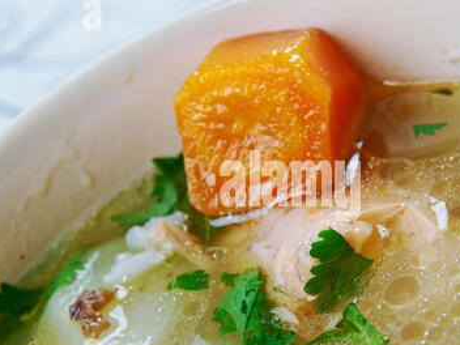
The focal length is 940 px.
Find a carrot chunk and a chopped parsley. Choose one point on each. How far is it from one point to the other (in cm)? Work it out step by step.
Carrot chunk: at (265, 107), depth ≈ 16.0 cm
Chopped parsley: at (248, 328), depth ≈ 14.9 cm
Difference in the image plane ≈ 3.6 cm
Depth difference = 16.0 - 14.9 = 1.1 cm
Straight-line distance = sqrt(difference in the image plane^2 + depth difference^2) = sqrt(3.6^2 + 1.1^2) = 3.8 cm
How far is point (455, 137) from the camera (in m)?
0.16
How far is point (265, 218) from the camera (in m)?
0.17
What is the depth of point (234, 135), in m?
0.16
